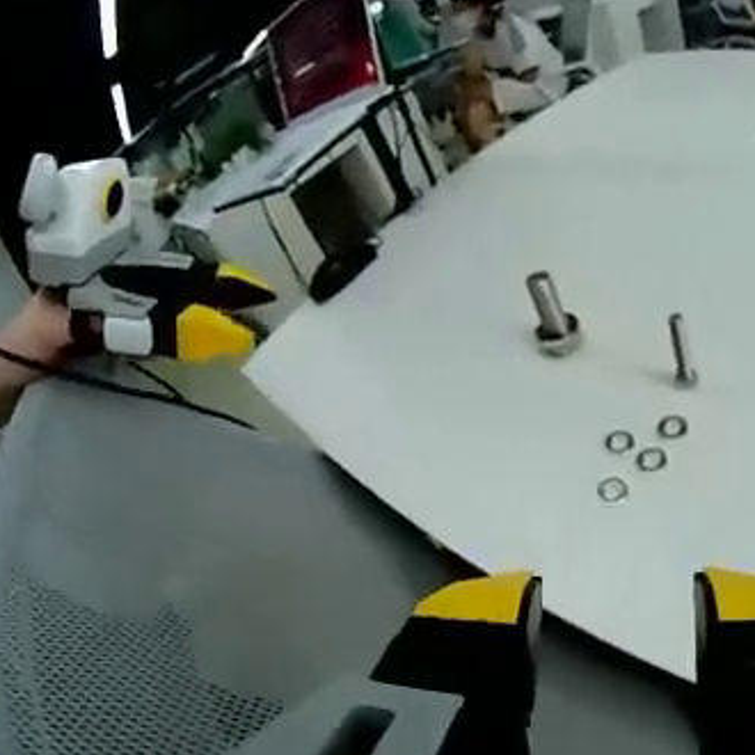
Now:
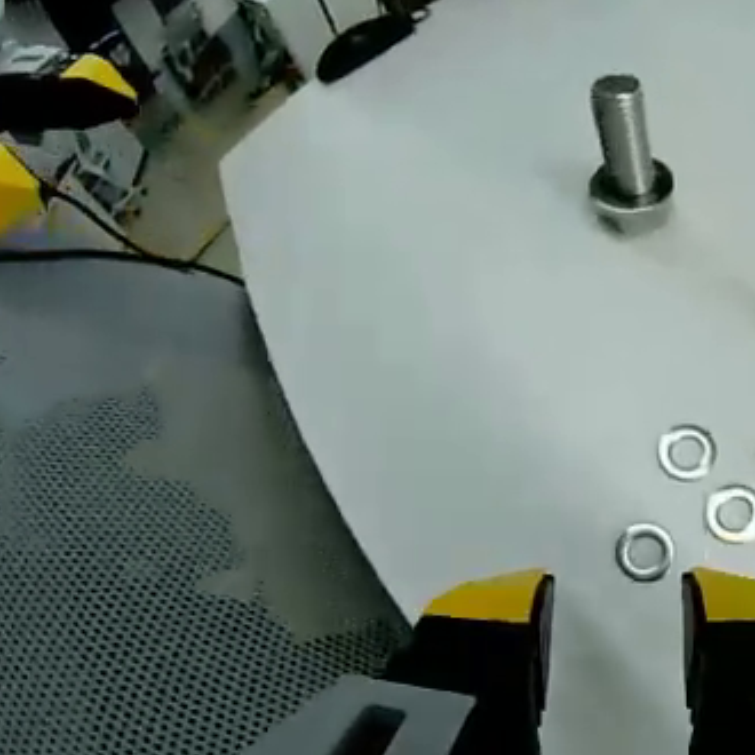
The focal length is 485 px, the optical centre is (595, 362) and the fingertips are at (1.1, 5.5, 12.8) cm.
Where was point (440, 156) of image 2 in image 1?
[434, 339]
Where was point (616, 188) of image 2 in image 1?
[549, 333]
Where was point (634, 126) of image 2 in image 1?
[552, 298]
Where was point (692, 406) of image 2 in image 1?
[610, 426]
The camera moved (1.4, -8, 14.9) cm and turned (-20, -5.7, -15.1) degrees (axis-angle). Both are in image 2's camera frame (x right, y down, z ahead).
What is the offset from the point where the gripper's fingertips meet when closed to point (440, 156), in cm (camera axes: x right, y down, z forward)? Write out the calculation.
In image 1: (434, 339)
Lens distortion: too large to triangulate
Depth ≈ 25.7 cm
Right of the camera ≈ -9.2 cm
Down from the camera ≈ -12.1 cm
Offset = (right, down, depth) − fingertips = (-9.2, -12.1, 25.7) − (1.1, 5.5, 12.8) = (-10.3, -17.6, 12.9) cm
If I closed now, would that point be between the fingertips? no
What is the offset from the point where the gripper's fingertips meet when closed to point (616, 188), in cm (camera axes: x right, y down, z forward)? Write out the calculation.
In image 1: (549, 333)
Lens distortion: too large to triangulate
Depth ≈ 19.0 cm
Right of the camera ≈ 0.8 cm
Down from the camera ≈ -7.1 cm
Offset = (right, down, depth) − fingertips = (0.8, -7.1, 19.0) − (1.1, 5.5, 12.8) = (-0.3, -12.6, 6.2) cm
If I closed now, would that point be between the fingertips? no
